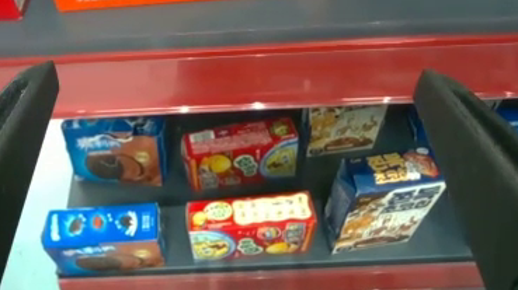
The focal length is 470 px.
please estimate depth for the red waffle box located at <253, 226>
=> about 53.4 cm
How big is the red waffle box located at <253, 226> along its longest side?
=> about 14.4 cm
